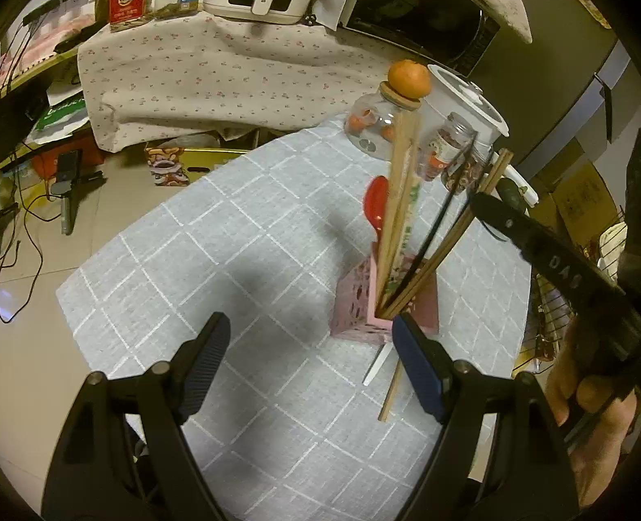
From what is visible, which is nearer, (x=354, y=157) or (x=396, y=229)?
(x=396, y=229)

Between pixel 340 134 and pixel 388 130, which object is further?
pixel 340 134

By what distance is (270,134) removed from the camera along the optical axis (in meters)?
0.578

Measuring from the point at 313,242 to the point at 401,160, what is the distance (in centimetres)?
17.3

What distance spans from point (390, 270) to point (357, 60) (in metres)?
0.558

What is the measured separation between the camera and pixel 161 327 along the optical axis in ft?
0.722

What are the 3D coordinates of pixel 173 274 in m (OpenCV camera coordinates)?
(-0.164, 0.017, 0.247)

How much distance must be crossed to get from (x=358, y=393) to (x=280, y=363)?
0.098m

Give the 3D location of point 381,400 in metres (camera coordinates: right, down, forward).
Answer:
(0.075, 0.168, 0.263)

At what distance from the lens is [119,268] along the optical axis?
0.225 meters

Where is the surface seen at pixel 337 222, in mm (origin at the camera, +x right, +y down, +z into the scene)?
(24, -52, 346)

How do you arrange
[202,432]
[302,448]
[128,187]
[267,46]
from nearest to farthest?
[202,432] < [302,448] < [267,46] < [128,187]

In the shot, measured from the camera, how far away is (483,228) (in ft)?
1.543

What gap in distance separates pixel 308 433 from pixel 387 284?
0.591 feet

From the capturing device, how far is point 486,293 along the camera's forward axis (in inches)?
15.45

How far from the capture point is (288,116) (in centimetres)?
54.0

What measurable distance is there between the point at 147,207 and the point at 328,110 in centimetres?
53.1

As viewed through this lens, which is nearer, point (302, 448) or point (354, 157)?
point (302, 448)

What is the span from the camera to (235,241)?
28.8 centimetres

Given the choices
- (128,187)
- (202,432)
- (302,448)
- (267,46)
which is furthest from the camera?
(128,187)

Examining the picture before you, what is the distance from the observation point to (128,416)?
166 mm

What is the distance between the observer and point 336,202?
1.183 feet

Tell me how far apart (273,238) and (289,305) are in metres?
0.085
